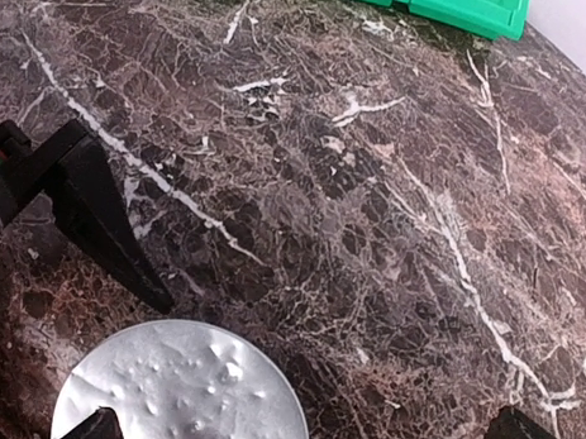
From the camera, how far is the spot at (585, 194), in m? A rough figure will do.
About 0.31 m
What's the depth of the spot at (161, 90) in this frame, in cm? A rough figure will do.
About 28 cm
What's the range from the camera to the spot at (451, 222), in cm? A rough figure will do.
About 26 cm
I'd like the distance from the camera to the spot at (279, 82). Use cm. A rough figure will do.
About 30 cm
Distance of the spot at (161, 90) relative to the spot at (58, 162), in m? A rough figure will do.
About 0.15 m
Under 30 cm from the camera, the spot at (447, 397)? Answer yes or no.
Yes
